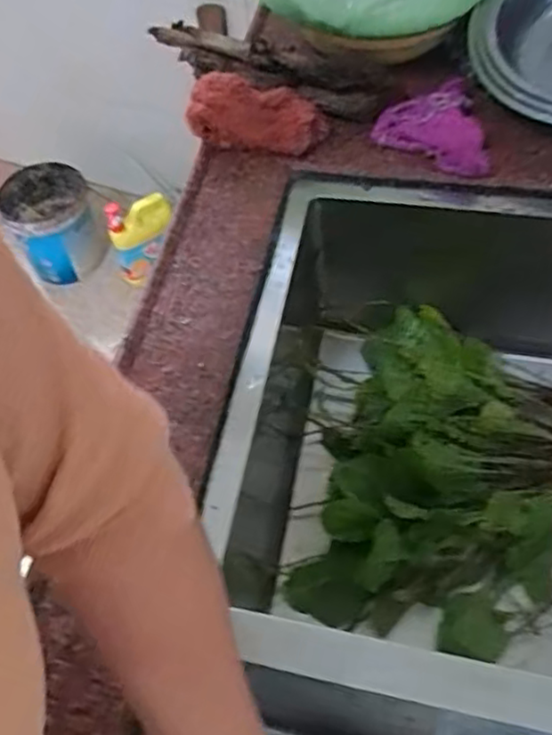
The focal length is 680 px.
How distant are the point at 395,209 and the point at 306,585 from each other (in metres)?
0.354

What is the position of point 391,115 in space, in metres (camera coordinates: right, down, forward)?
(0.112, -0.245, 0.650)

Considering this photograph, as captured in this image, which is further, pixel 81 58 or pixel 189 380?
pixel 81 58

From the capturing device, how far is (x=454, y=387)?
672mm

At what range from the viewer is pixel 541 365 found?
29.37 inches

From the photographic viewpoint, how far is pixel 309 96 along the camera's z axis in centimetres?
67.3

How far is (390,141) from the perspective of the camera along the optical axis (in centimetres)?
64.8

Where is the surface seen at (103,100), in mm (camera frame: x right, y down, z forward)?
(-424, -657, 1615)

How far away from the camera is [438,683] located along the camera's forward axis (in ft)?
1.371

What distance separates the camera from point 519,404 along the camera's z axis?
2.262ft

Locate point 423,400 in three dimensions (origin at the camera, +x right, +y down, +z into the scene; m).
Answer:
(0.143, 0.031, 0.679)

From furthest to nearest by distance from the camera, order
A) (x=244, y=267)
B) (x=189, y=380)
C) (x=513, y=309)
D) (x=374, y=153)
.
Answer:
(x=513, y=309), (x=374, y=153), (x=244, y=267), (x=189, y=380)

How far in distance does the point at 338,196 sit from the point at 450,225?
110mm

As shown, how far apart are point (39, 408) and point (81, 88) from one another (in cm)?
159.1

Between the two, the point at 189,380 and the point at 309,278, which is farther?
the point at 309,278

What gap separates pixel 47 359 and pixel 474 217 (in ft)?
1.620

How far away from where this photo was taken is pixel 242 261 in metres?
0.589

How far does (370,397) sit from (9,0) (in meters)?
1.362

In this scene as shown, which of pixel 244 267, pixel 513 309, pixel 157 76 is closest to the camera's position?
pixel 244 267

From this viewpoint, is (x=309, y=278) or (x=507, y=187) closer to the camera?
(x=507, y=187)

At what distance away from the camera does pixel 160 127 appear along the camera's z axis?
1.618 metres

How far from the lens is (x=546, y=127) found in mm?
615

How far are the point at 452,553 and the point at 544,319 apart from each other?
280mm
